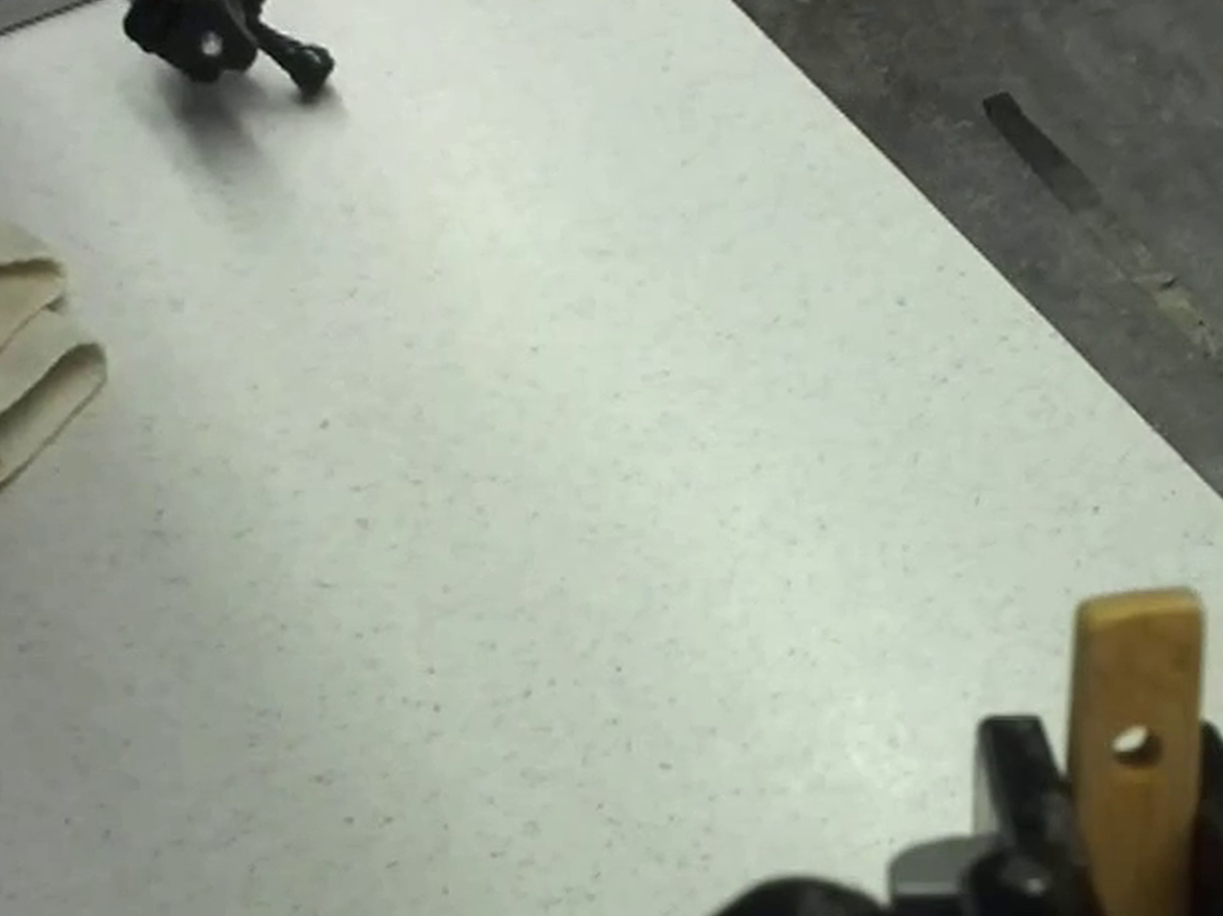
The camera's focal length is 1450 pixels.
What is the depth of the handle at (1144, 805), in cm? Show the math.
True size ≈ 1.3 cm
Opposite edges: (1072, 804), (1197, 806)
Apparent size = √((1197 − 1072)² + (806 − 804)²) = 125 px
Distance from the camera = focal length × true size / apparent size = 1450 × 1.3 / 125 = 15.1 cm
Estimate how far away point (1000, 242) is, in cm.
171.1
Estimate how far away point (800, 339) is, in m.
0.478
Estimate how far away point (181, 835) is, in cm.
38.9
